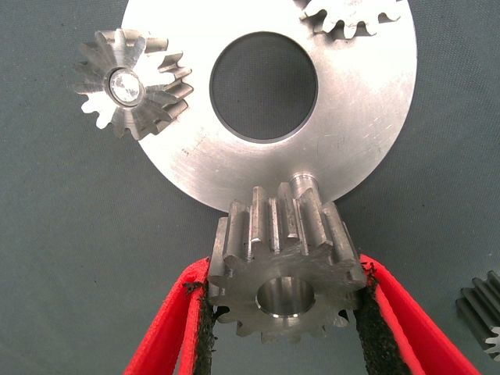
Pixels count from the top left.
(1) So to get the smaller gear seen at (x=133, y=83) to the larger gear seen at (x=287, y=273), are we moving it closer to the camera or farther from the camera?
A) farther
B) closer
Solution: B) closer
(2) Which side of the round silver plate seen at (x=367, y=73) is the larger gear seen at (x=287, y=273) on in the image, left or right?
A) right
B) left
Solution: B) left
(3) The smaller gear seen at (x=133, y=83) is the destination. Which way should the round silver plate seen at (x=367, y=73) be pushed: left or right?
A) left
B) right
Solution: A) left
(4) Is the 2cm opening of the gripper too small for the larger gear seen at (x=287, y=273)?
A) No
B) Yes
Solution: B) Yes
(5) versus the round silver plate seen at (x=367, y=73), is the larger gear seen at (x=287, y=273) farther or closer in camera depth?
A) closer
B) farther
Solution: A) closer
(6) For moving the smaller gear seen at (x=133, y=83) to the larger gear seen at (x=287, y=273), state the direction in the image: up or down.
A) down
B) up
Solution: A) down
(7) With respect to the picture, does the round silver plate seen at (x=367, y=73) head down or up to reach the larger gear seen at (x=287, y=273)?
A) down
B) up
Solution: A) down
